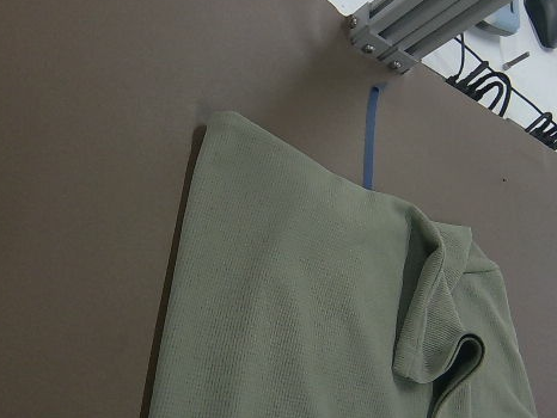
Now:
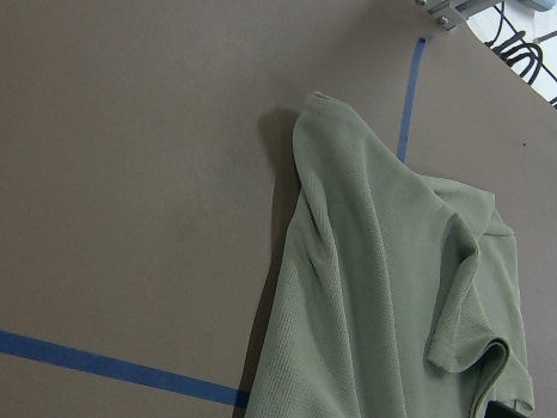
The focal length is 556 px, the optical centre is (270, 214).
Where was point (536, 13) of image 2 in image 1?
[501, 38]
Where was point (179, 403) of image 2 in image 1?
out of view
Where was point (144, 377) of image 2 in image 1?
out of view
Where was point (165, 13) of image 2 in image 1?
[75, 105]
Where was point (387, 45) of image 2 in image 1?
[337, 100]
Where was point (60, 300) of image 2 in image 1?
out of view
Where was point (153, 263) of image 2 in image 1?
[80, 390]
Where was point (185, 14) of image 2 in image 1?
[100, 103]
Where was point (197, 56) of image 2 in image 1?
[117, 146]
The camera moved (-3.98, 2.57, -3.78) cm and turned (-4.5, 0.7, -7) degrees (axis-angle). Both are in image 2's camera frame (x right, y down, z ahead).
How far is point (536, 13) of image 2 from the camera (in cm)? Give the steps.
In image 1: (501, 38)
Lens distortion: small
Corrected for the turn = (501, 38) rotated by (4.5, -0.7, 7) degrees = (522, 20)
Disparity in x = 522 - 536 = -14 px
Pixels from centre = 522 - 270 = 252 px
Depth = (focal length * move right - pixels from centre * move ahead) / disparity = (556 * (-3.98) - 252 * (-3.78)) / (-14) = (-2212.88 - (-952.56)) / (-14) = -1260.32 / (-14) = 90.0 cm
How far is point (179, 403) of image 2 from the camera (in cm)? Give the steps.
In image 1: out of view, so can't triangulate
Depth by eye ≈ 31.7 cm
